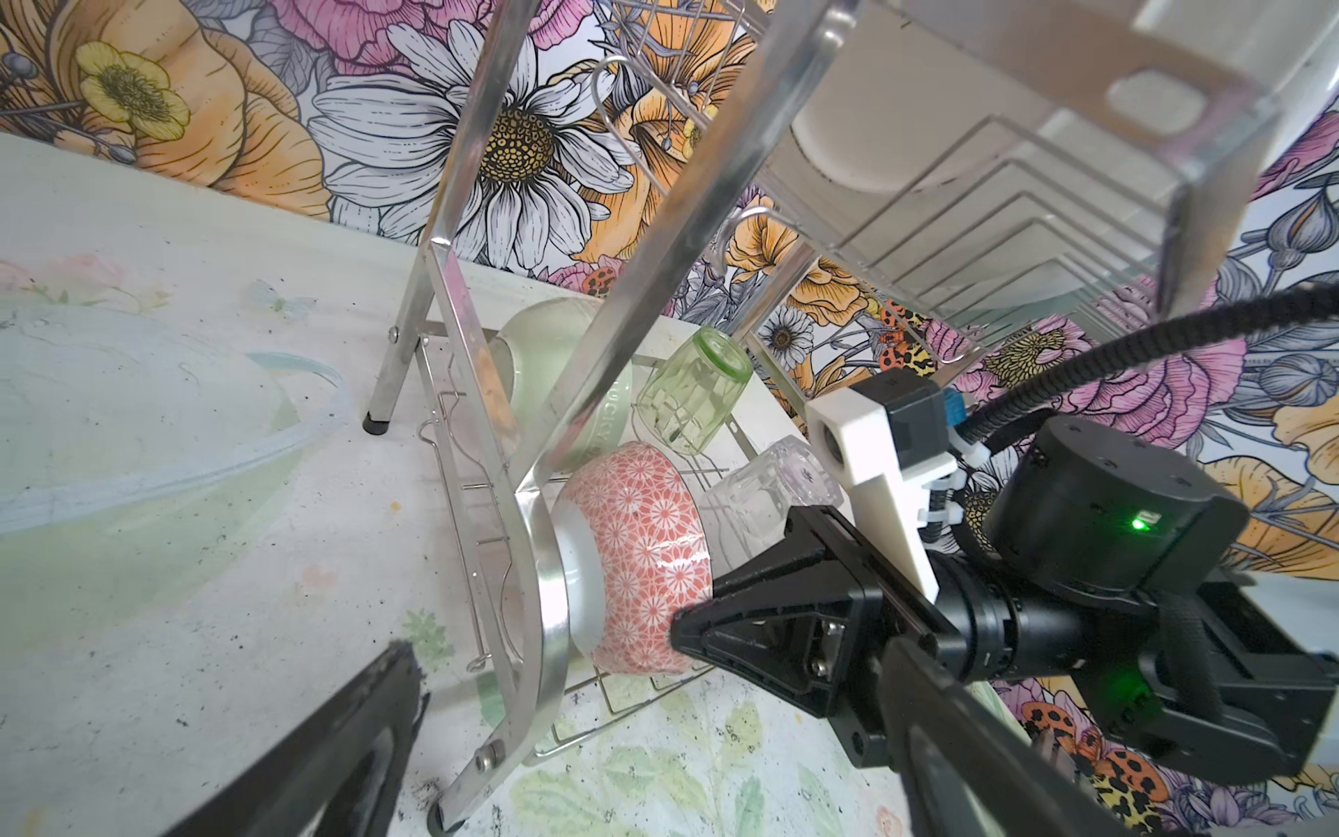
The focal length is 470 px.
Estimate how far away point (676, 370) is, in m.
0.43
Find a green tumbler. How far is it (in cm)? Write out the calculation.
Location: (694, 388)
Edge pixels: (662, 365), (729, 414)
Size in pixels = sqrt((729 - 662)^2 + (414 - 365)^2) = 83 px
Physical size ≈ 7.6 cm
Depth = focal length * physical size / size in pixels = 470 * 7.6 / 83 = 43.0 cm
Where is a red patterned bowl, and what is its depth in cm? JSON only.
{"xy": [625, 513], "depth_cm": 21.5}
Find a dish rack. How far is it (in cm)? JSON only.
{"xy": [1062, 50], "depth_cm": 8.0}
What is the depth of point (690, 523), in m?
0.22
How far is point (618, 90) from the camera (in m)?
0.53
